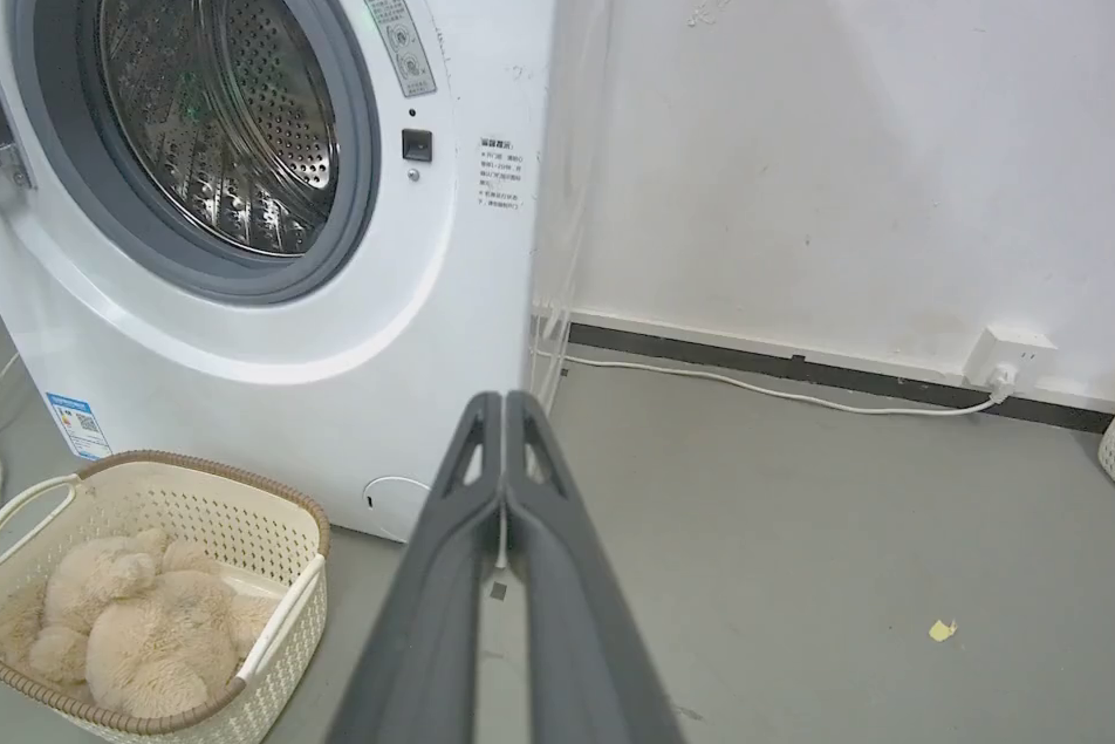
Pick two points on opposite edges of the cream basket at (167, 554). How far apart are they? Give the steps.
True size: about 25.4 cm
Edges: (75, 723), (217, 464)
Size in pixels = sqrt((217 - 75)^2 + (723 - 464)^2) = 295 px
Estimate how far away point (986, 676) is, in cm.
58.7
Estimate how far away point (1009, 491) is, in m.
0.801
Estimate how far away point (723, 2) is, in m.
0.733
